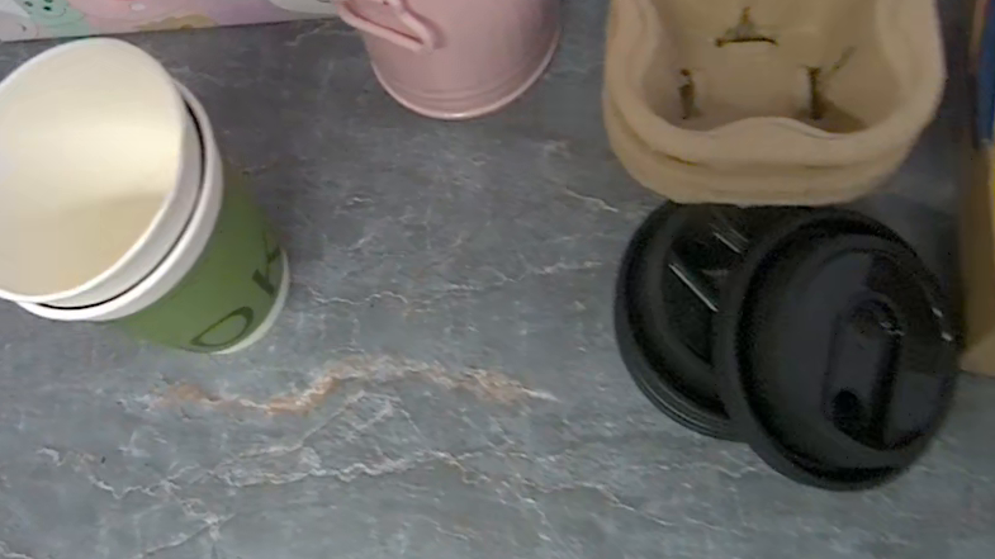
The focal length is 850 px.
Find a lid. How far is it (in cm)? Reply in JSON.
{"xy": [834, 331], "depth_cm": 28.2}
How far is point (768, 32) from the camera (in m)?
0.341
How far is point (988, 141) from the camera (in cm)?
29.3
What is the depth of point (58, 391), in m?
0.395
